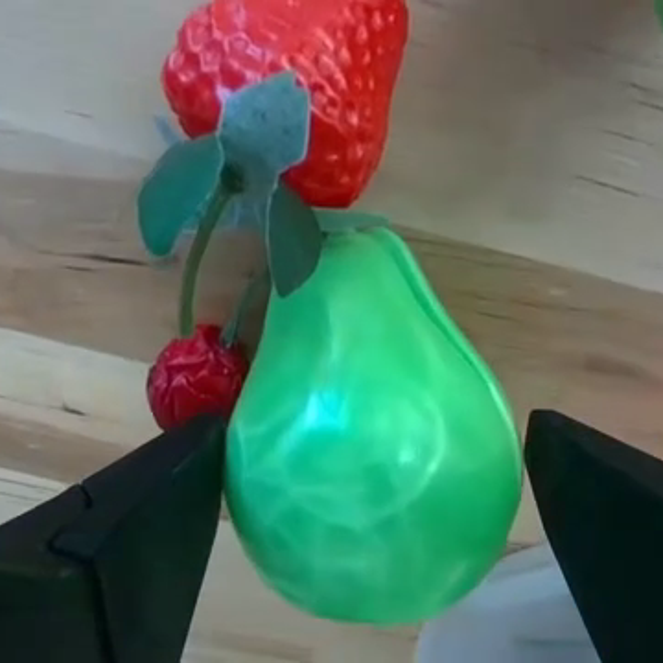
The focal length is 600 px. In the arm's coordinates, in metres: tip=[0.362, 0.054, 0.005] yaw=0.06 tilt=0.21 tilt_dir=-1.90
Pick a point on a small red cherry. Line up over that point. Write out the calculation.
Small red cherry: pixel (192, 378)
Going straight down, the gripper lands at: (389, 440)
Offset right in the image ~ -0.036 m
Offset up in the image ~ 0.010 m
Image right, in the arm's axes = (cos(yaw), sin(yaw)) = (cos(0.06), sin(0.06)) = (0.998, 0.060)
Image up, in the arm's axes = (-sin(yaw), cos(yaw)) = (-0.060, 0.998)
Move = offset right * image right + offset up * image up = -0.036 * (0.998, 0.060) + 0.010 * (-0.060, 0.998) = (-0.037, 0.008) m
New position = tip + move = (0.362, 0.054) + (-0.037, 0.008) = (0.325, 0.062) m
Length of the move = sqrt((-0.037)**2 + 0.008**2) = 0.038 m
Already lined up (within 0.02 m)? 0.038 >= 0.02, so no
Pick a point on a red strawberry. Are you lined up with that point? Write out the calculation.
Red strawberry: pixel (339, 102)
Going straight down, the gripper lands at: (389, 440)
Offset right in the image ~ -0.007 m
Offset up in the image ~ 0.061 m
Image right, in the arm's axes = (cos(yaw), sin(yaw)) = (cos(0.06), sin(0.06)) = (0.998, 0.060)
Image up, in the arm's axes = (-sin(yaw), cos(yaw)) = (-0.060, 0.998)
Move = offset right * image right + offset up * image up = -0.007 * (0.998, 0.060) + 0.061 * (-0.060, 0.998) = (-0.011, 0.060) m
New position = tip + move = (0.362, 0.054) + (-0.011, 0.060) = (0.351, 0.114) m
Length of the move = sqrt((-0.011)**2 + 0.060**2) = 0.061 m
Lined up (within 0.02 m)? 0.061 >= 0.02, so no
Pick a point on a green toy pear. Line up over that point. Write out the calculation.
Green toy pear: pixel (367, 369)
Going straight down, the gripper lands at: (389, 440)
Offset right in the image ~ -0.004 m
Offset up in the image ~ 0.024 m
Image right, in the arm's axes = (cos(yaw), sin(yaw)) = (cos(0.06), sin(0.06)) = (0.998, 0.060)
Image up, in the arm's axes = (-sin(yaw), cos(yaw)) = (-0.060, 0.998)
Move = offset right * image right + offset up * image up = -0.004 * (0.998, 0.060) + 0.024 * (-0.060, 0.998) = (-0.005, 0.024) m
New position = tip + move = (0.362, 0.054) + (-0.005, 0.024) = (0.357, 0.078) m
Length of the move = sqrt((-0.005)**2 + 0.024**2) = 0.025 m
Already lined up (within 0.02 m)? 0.025 >= 0.02, so no
